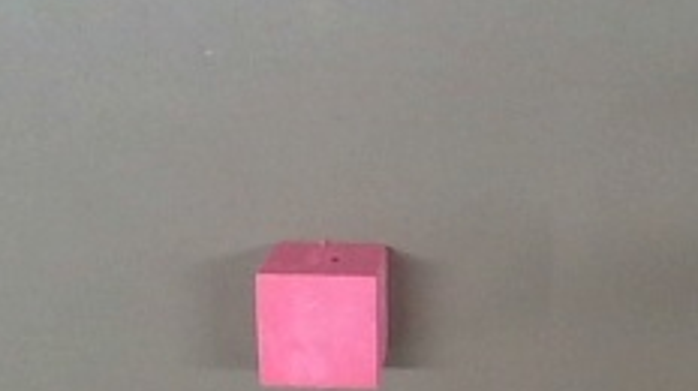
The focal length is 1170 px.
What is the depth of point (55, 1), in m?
0.605
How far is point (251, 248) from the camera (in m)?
0.632
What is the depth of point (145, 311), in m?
0.643
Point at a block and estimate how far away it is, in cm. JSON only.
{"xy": [320, 290], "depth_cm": 57.5}
